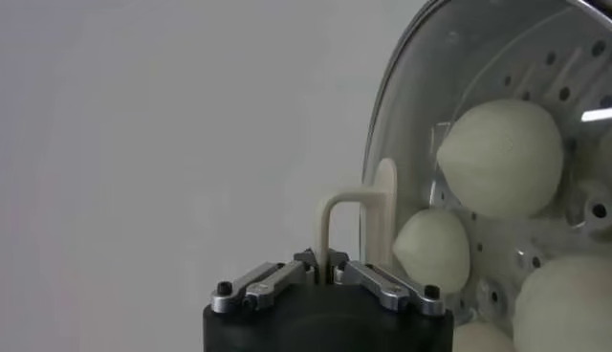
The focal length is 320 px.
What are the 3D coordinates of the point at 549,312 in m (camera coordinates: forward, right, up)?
(0.136, 0.106, -0.059)

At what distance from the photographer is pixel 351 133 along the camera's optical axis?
0.486 metres

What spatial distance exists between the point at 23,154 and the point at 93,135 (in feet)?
0.336

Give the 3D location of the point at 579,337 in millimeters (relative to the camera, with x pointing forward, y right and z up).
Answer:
(124, 107, -63)

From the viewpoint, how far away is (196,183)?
0.477 meters

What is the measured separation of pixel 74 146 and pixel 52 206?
0.095 metres

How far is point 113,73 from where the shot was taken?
0.448 m

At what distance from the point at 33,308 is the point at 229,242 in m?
0.310

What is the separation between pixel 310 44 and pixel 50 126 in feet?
1.303

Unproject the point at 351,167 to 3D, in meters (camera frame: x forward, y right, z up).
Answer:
(0.494, 0.069, 0.015)

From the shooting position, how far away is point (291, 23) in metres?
0.463

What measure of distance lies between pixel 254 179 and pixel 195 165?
0.299 ft

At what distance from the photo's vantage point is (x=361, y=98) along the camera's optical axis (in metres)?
0.481

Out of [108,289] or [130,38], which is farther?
[108,289]

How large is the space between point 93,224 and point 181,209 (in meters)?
0.132

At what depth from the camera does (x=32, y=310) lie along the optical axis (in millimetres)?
474

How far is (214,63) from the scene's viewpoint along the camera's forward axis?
0.459 metres

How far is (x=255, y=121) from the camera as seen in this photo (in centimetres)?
47.4

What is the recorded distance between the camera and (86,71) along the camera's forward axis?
0.446 m
